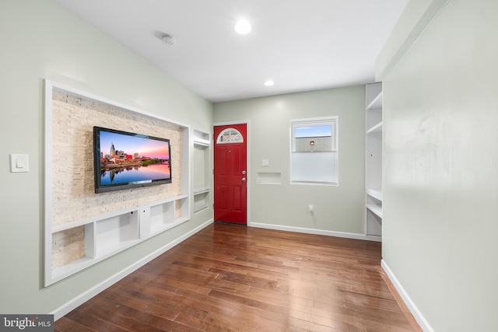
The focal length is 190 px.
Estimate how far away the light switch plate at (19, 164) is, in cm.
133.7
